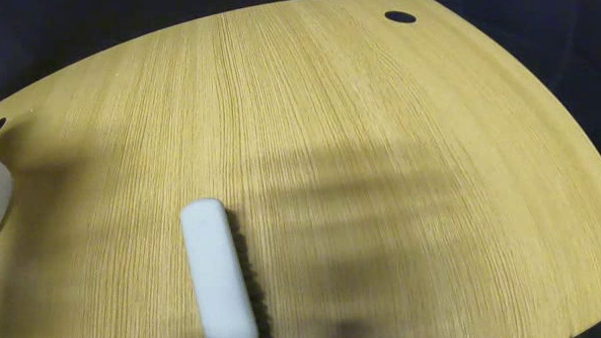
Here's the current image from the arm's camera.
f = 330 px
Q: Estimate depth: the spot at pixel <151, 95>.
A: Around 37.5 centimeters
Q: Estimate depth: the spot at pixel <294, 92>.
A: Around 34.6 centimeters
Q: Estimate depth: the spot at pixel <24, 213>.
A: Around 27.5 centimeters
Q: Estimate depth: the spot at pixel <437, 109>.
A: Around 31.7 centimeters
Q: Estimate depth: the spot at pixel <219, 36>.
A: Around 44.3 centimeters
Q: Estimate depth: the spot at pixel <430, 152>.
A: Around 28.3 centimeters
